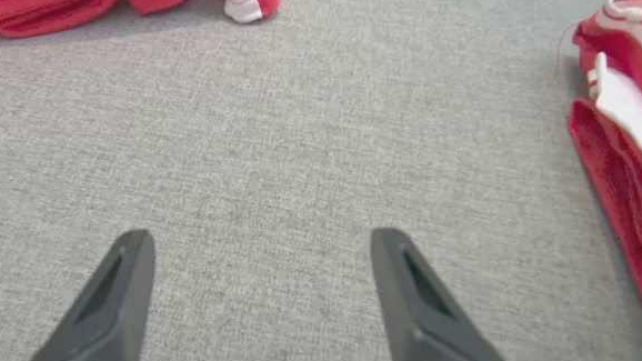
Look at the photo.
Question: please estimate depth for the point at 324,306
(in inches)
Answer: 6.1 inches

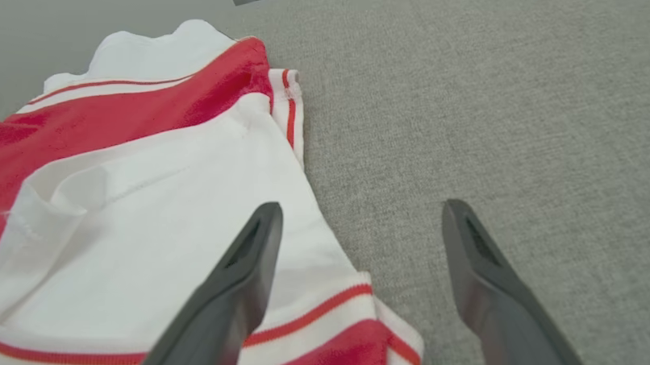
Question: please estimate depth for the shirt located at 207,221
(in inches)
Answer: 6.3 inches

